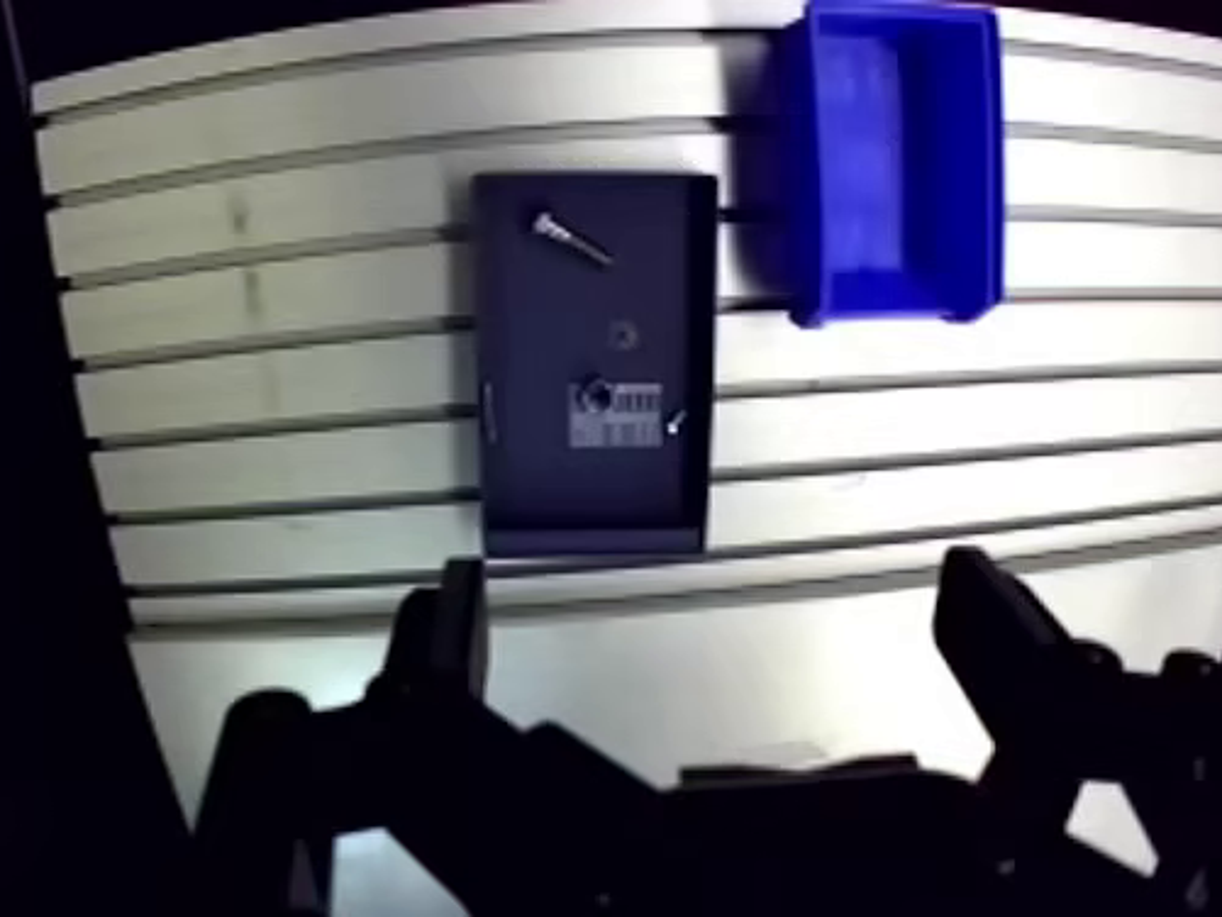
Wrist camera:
Edge to edge, how wide is the tray?
(A) 0.220m
(B) 0.043m
(C) 0.128m
(D) 0.075m

C

The tray — real length?
(A) 0.495m
(B) 0.322m
(C) 0.209m

C

What's the camera depth reading for the tray?
(A) 0.240m
(B) 0.499m
(C) 2.161m
(D) 1.039m

B

